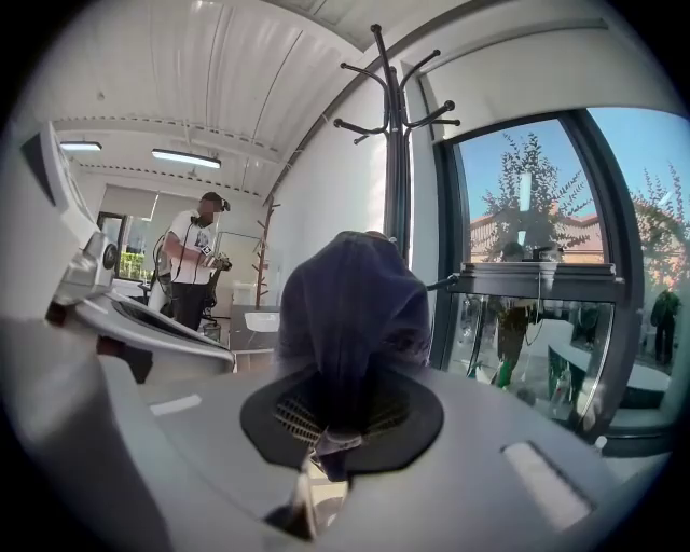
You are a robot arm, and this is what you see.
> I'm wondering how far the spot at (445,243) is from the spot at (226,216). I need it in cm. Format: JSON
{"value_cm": 406.7}
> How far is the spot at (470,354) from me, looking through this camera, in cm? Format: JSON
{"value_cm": 65.8}
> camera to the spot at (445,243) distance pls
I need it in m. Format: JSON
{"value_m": 0.624}
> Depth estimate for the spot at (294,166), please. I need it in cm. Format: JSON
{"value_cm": 205.2}
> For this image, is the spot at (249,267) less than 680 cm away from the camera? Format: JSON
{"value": true}
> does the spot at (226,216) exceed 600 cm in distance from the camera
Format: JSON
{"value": false}
